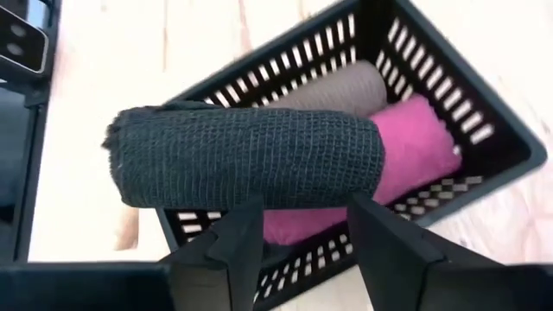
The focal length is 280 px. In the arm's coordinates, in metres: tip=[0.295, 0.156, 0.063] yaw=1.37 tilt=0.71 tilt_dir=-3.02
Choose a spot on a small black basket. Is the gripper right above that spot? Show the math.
Small black basket: pixel (484, 112)
Spot straight below the gripper: (304, 205)
Offset right in the image ~ 0.071 m
Offset up in the image ~ 0.035 m
Image right, in the arm's axes = (cos(yaw), sin(yaw)) = (cos(1.37), sin(1.37)) = (0.199, 0.980)
Image up, in the arm's axes = (-sin(yaw), cos(yaw)) = (-0.980, 0.199)
Move = offset right * image right + offset up * image up = 0.071 * (0.199, 0.980) + 0.035 * (-0.980, 0.199) = (-0.020, 0.077) m
Target = tip + move = (0.295, 0.156) + (-0.020, 0.077) = (0.275, 0.233) m
Distance to move = sqrt((-0.020)**2 + 0.077**2) = 0.080 m
Lined up (within 0.02 m)? 0.080 >= 0.02, so no
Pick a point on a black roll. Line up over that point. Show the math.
Black roll: pixel (246, 157)
Spot straight below the gripper: (304, 205)
Offset right in the image ~ -0.018 m
Offset up in the image ~ 0.016 m
Image right, in the arm's axes = (cos(yaw), sin(yaw)) = (cos(1.37), sin(1.37)) = (0.199, 0.980)
Image up, in the arm's axes = (-sin(yaw), cos(yaw)) = (-0.980, 0.199)
Move = offset right * image right + offset up * image up = -0.018 * (0.199, 0.980) + 0.016 * (-0.980, 0.199) = (-0.019, -0.014) m
Target = tip + move = (0.295, 0.156) + (-0.019, -0.014) = (0.276, 0.142) m
Distance to move = sqrt((-0.019)**2 + (-0.014)**2) = 0.024 m
Lined up already (within 0.02 m)? 0.024 >= 0.02, so no
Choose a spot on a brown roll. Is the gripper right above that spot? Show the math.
Brown roll: pixel (333, 91)
Spot straight below the gripper: (304, 205)
Offset right in the image ~ 0.014 m
Offset up in the image ~ 0.059 m
Image right, in the arm's axes = (cos(yaw), sin(yaw)) = (cos(1.37), sin(1.37)) = (0.199, 0.980)
Image up, in the arm's axes = (-sin(yaw), cos(yaw)) = (-0.980, 0.199)
Move = offset right * image right + offset up * image up = 0.014 * (0.199, 0.980) + 0.059 * (-0.980, 0.199) = (-0.055, 0.025) m
Target = tip + move = (0.295, 0.156) + (-0.055, 0.025) = (0.240, 0.181) m
Distance to move = sqrt((-0.055)**2 + 0.025**2) = 0.060 m
Lined up (within 0.02 m)? 0.060 >= 0.02, so no
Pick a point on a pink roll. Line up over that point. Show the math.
Pink roll: pixel (410, 151)
Spot straight below the gripper: (304, 205)
Offset right in the image ~ 0.045 m
Offset up in the image ~ 0.024 m
Image right, in the arm's axes = (cos(yaw), sin(yaw)) = (cos(1.37), sin(1.37)) = (0.199, 0.980)
Image up, in the arm's axes = (-sin(yaw), cos(yaw)) = (-0.980, 0.199)
Move = offset right * image right + offset up * image up = 0.045 * (0.199, 0.980) + 0.024 * (-0.980, 0.199) = (-0.015, 0.049) m
Target = tip + move = (0.295, 0.156) + (-0.015, 0.049) = (0.280, 0.205) m
Distance to move = sqrt((-0.015)**2 + 0.049**2) = 0.051 m
Lined up already (within 0.02 m)? 0.051 >= 0.02, so no
